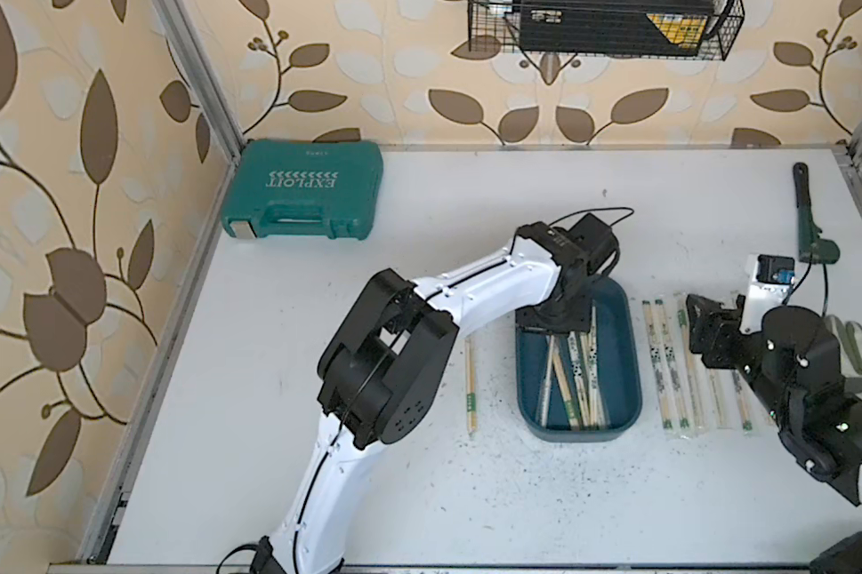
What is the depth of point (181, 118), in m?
1.094
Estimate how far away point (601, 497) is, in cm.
84.1
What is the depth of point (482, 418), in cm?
90.9
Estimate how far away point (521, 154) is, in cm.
124.3
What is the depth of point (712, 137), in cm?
124.2
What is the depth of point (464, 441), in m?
0.886
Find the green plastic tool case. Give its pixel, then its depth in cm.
(328, 189), 111.0 cm
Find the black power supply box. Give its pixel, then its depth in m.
(553, 22), 0.851 m
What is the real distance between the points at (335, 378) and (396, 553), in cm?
35.4
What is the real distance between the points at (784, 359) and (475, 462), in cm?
43.9
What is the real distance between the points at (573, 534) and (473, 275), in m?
0.408
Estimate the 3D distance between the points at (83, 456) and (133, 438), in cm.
11.0
